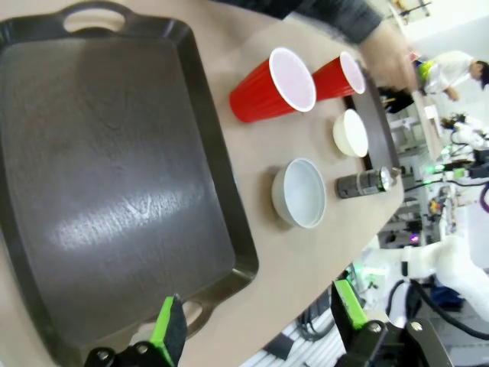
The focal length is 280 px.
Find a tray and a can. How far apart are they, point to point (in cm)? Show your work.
Tray: pixel (123, 217), depth ≈ 29.2 cm
Can: pixel (372, 181), depth ≈ 52.6 cm
Offset in the image plane ≈ 40.8 cm
Depth offset = 52.6 − 29.2 = 23.4 cm
Total distance = √(offset in the image plane² + depth offset²) = √(40.8² + 23.4²) = 47.0 cm
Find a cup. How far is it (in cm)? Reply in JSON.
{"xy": [262, 102], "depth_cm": 37.9}
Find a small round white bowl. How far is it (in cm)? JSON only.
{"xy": [298, 187], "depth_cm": 48.9}
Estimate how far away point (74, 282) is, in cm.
24.1
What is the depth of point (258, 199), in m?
0.445
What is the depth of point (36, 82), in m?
0.229
